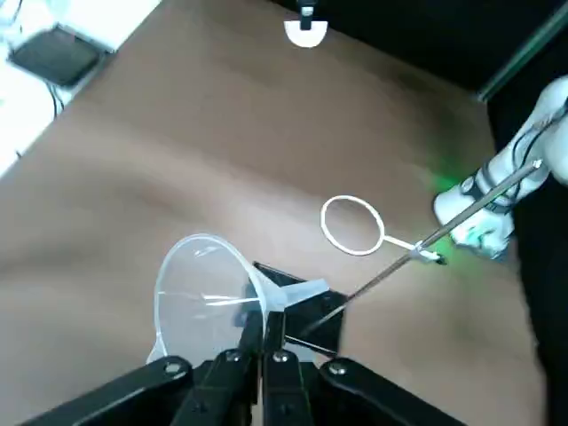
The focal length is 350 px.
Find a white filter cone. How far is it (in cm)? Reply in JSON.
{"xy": [311, 37], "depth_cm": 61.7}
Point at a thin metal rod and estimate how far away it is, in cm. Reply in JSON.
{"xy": [527, 169], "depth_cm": 29.0}
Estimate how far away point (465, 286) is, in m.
0.82
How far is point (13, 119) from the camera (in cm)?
72.6
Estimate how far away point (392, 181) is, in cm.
93.6
